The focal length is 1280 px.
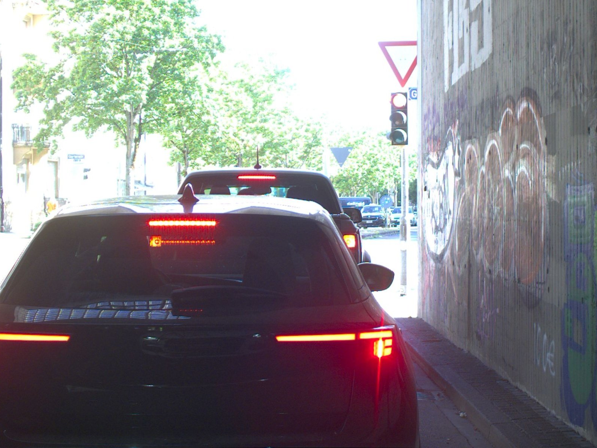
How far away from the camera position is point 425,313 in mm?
16845

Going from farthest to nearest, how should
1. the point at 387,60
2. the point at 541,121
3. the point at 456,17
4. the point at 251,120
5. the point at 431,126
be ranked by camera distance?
the point at 251,120, the point at 387,60, the point at 431,126, the point at 456,17, the point at 541,121

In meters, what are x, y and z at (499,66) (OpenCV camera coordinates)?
(1.70, -1.32, 10.82)

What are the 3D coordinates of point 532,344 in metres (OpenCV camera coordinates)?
(1.74, 0.88, 9.48)

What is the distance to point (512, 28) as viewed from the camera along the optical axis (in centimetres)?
1020

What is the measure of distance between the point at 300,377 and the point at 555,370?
4.63 meters

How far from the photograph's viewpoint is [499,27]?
10840 millimetres

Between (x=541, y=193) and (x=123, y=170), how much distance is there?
6829cm

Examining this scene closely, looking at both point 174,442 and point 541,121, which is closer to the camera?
point 174,442

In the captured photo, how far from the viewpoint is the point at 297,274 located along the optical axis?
452cm

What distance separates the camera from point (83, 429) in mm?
4360

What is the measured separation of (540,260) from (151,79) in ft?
152

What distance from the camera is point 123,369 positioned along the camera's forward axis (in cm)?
429

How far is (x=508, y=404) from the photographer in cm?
916

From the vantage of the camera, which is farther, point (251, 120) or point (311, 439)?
point (251, 120)

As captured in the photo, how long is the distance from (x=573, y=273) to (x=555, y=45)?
1.58m

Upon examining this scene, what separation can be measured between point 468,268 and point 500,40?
8.79 ft

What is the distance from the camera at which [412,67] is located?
1964 cm

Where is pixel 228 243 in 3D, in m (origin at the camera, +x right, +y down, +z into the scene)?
(-0.26, 0.07, 4.75)

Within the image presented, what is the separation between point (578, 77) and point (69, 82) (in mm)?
49226

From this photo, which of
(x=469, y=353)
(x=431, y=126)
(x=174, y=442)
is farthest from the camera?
(x=431, y=126)

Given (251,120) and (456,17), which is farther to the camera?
(251,120)

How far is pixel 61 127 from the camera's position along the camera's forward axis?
5851 cm
